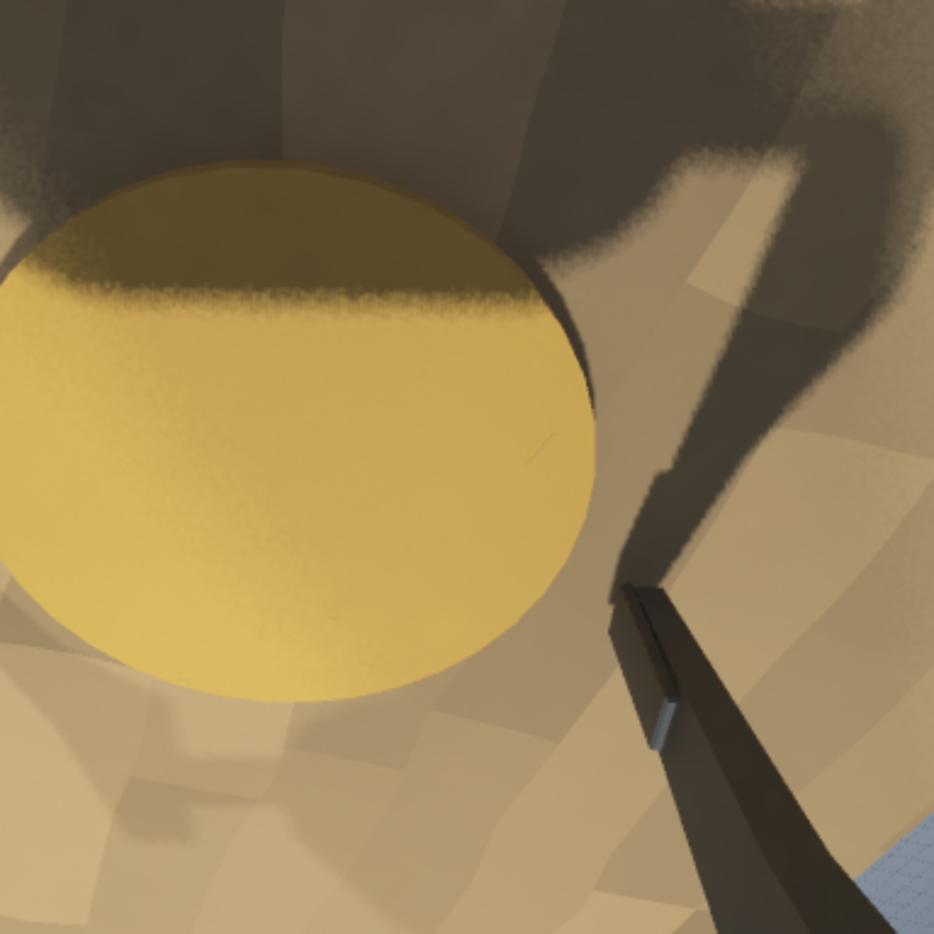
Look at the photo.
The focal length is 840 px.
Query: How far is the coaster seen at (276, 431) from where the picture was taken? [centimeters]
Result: 11.8 centimeters or so.
